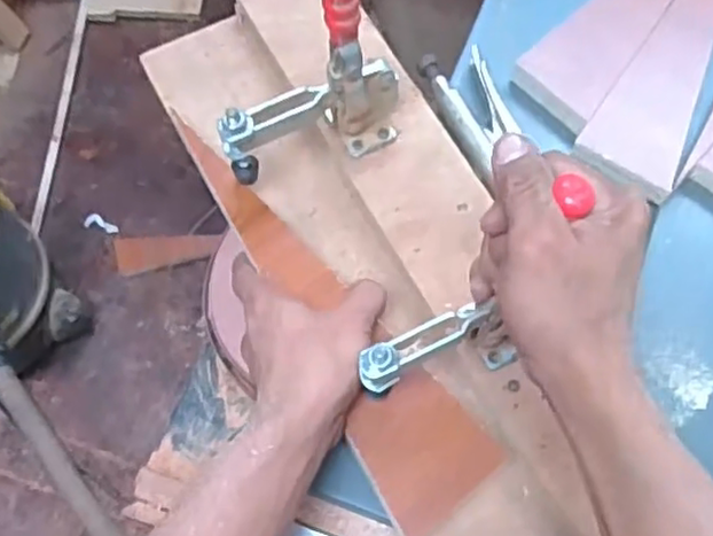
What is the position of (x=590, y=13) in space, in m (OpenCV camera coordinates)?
(0.181, -0.190, 0.607)

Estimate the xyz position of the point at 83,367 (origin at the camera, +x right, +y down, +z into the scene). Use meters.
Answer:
(-0.515, 0.196, 1.413)

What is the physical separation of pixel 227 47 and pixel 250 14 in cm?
2.9

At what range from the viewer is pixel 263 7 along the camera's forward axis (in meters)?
0.582

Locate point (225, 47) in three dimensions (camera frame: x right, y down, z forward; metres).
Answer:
(-0.095, -0.156, 0.584)

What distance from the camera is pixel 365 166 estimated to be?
0.513m

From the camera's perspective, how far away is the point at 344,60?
0.459 metres

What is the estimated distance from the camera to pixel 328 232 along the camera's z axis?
0.516 metres

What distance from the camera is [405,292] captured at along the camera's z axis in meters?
0.487

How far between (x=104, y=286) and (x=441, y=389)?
117.6 centimetres

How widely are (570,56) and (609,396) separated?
338mm

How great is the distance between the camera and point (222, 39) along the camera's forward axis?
587mm

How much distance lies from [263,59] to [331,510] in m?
0.331

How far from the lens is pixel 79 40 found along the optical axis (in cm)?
174.0

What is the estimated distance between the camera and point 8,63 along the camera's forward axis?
5.740ft

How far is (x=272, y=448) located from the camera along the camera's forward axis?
0.365m

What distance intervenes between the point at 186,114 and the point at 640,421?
0.382 m

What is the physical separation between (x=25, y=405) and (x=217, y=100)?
28.19 inches
